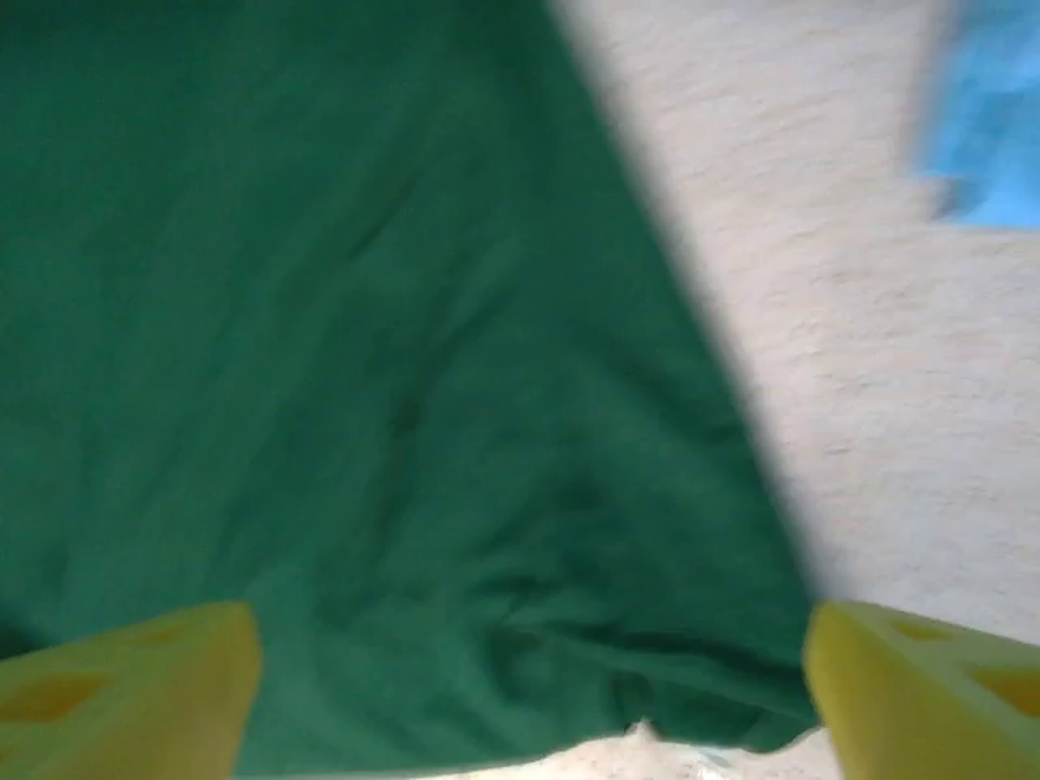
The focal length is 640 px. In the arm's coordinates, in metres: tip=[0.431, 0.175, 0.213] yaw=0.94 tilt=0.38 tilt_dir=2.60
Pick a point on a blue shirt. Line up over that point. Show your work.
Blue shirt: pixel (992, 114)
Where the gripper would land: (545, 442)
Error right in the image: about 0.175 m
Error up in the image: about 0.129 m
Image right, in the arm's axes = (cos(yaw), sin(yaw)) = (cos(0.94), sin(0.94)) = (0.590, 0.808)
Image up, in the arm's axes = (-sin(yaw), cos(yaw)) = (-0.808, 0.590)
Move = error right * image right + error up * image up = 0.175 * (0.590, 0.808) + 0.129 * (-0.808, 0.590) = (-0.001, 0.218) m
New position = tip + move = (0.431, 0.175) + (-0.001, 0.218) = (0.430, 0.393) m
Length of the move = sqrt((-0.001)^2 + 0.218^2) = 0.218 m
Lined up before moving (within 0.02 m)? 0.218 >= 0.02, so no
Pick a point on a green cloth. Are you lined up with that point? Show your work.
Green cloth: pixel (359, 325)
Where the gripper would land: (545, 442)
Error right in the image: about -0.079 m
Error up in the image: about 0.052 m
Image right, in the arm's axes = (cos(yaw), sin(yaw)) = (cos(0.94), sin(0.94)) = (0.590, 0.808)
Image up, in the arm's axes = (-sin(yaw), cos(yaw)) = (-0.808, 0.590)
Move = error right * image right + error up * image up = -0.079 * (0.590, 0.808) + 0.052 * (-0.808, 0.590) = (-0.089, -0.033) m
New position = tip + move = (0.431, 0.175) + (-0.089, -0.033) = (0.342, 0.142) m
Length of the move = sqrt((-0.089)^2 + (-0.033)^2) = 0.095 m
Lined up (within 0.02 m)? 0.095 >= 0.02, so no
